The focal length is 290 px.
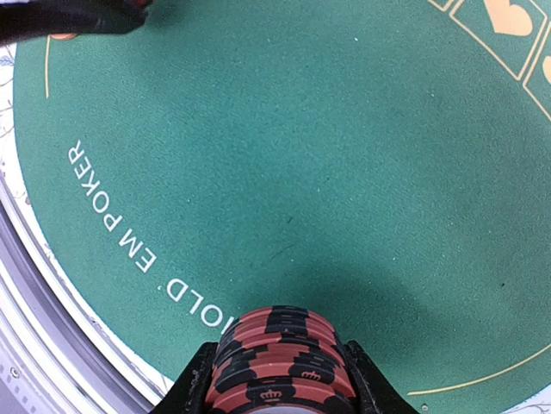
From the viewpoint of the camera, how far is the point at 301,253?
4.29 inches

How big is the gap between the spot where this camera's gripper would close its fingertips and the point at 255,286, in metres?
0.03

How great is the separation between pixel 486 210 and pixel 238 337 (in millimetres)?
105

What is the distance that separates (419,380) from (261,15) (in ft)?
0.57

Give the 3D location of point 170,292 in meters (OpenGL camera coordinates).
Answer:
(-0.045, -0.037, -0.117)

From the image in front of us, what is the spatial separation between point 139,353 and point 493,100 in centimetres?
20.0

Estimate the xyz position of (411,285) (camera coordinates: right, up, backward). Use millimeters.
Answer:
(53, -32, -106)

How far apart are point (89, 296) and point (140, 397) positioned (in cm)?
8.3

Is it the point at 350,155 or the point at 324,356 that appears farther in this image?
the point at 350,155

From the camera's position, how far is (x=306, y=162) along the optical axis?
0.11 m

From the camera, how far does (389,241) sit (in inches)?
4.14

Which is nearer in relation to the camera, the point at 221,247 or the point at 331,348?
the point at 331,348

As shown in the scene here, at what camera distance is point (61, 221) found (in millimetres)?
121

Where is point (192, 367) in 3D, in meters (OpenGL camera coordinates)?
(-0.024, -0.045, -0.072)

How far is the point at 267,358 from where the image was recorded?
0.06 metres

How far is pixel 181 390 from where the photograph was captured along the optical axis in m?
0.06

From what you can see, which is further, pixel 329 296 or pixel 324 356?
pixel 329 296

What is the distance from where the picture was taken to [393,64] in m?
0.10

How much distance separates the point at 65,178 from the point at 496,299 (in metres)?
0.21

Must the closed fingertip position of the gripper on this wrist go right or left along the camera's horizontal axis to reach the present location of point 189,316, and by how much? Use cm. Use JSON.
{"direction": "left", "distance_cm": 3.9}

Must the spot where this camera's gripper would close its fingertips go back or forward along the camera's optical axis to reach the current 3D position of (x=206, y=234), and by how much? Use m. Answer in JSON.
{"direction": "forward", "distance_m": 0.019}

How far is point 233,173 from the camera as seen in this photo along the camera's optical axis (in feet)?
0.36

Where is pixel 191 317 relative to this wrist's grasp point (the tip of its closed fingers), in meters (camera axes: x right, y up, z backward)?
(-0.038, 0.004, -0.023)

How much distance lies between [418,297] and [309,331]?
0.06 metres

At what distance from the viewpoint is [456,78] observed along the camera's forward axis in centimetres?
9.6
